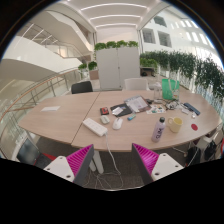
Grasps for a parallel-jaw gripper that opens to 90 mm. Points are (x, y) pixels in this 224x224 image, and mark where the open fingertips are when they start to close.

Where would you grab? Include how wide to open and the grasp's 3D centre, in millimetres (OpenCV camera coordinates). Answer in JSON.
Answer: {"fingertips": [[156, 119], [167, 123]], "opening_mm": 77, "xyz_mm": [283, 59, 442]}

